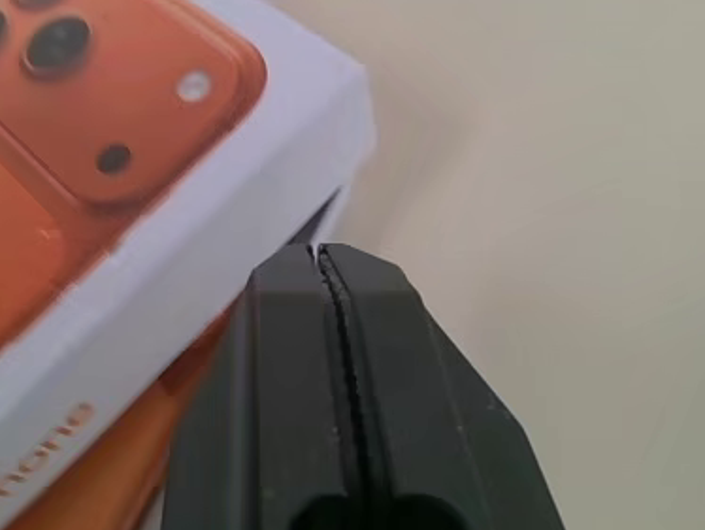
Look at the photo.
**Question:** How far is the point at (16,381) from where the picture was taken?
**Answer:** 11.3 cm

**Question:** Work out how far the point at (10,293) is from the point at (16,381).
**Answer:** 1.6 cm

**Question:** What's the distance between the point at (42,265) and the point at (293,44)?
**Answer:** 6.1 cm

